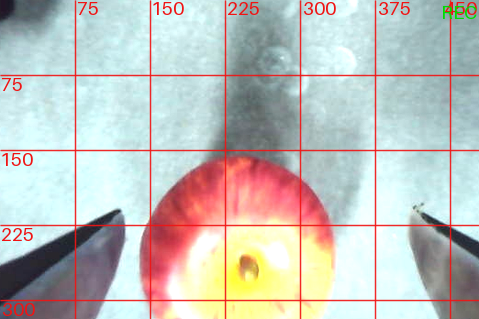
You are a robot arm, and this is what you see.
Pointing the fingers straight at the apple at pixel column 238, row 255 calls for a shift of 1.2 cm to the left and 1.5 cm down.
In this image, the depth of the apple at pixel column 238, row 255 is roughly 14.2 cm.
